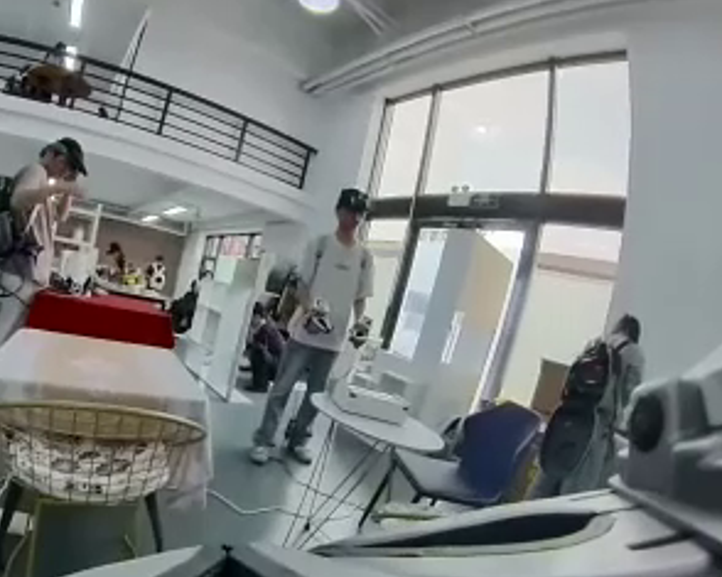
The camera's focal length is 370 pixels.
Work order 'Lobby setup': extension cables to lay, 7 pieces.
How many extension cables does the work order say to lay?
The work order says to lay 7 pieces.
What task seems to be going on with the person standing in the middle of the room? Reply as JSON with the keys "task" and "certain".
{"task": "standing by a small round table and holding devices in both hands, perhaps to operate equipment", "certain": false}
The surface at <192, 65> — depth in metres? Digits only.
4.97
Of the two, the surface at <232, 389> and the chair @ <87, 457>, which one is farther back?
surface at <232, 389>
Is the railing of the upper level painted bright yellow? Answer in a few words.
No, it's dark.
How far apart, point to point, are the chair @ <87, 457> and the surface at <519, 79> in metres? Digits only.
5.66
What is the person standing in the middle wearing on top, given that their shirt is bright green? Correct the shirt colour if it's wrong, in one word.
White
